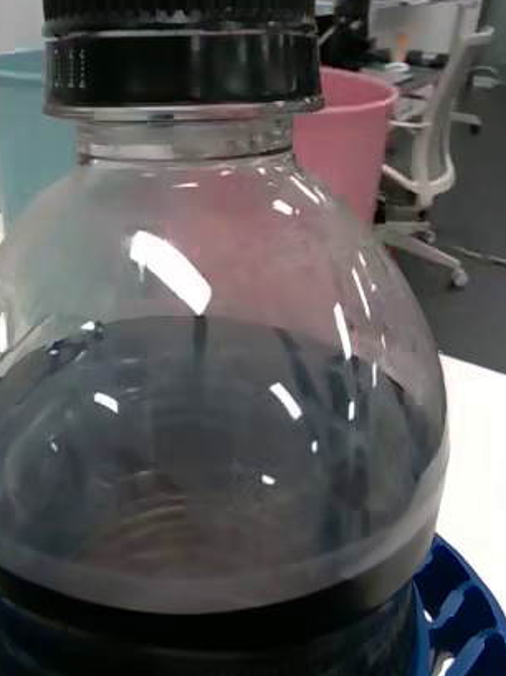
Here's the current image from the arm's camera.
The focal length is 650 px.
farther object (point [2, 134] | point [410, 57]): Point [410, 57]
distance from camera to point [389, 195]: 2357 mm
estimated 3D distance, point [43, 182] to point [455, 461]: 350 mm
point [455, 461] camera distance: 450 mm
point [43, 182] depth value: 465 mm
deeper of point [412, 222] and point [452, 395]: Point [412, 222]
